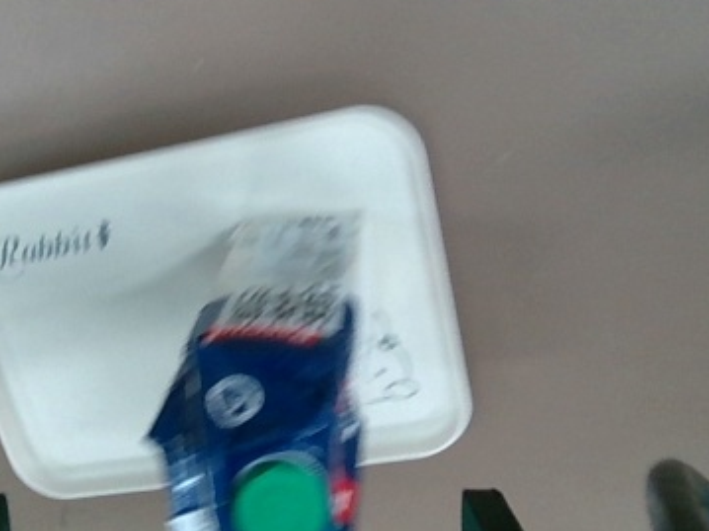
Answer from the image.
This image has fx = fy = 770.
Question: Depth reading at pixel x=192, y=251?
Answer: Approximately 43.7 cm.

Question: what depth is pixel x=172, y=34 at
Answer: Depth: 39.7 cm.

Question: Need depth of pixel x=374, y=287 from the camera.
Answer: Roughly 44.0 cm from the viewpoint.

Question: Work out how far pixel x=247, y=6 is from the camera's viewpoint.
Answer: 39.0 cm or so.

Question: Determine the distance from pixel x=172, y=34 to pixel x=192, y=251.
Answer: Around 12.3 cm.

Question: Work out how far pixel x=322, y=295 is from the camera's viewpoint.
Answer: Roughly 33.4 cm.

Question: At what distance from the camera does pixel x=32, y=154 appear?
Answer: Roughly 42.7 cm from the viewpoint.

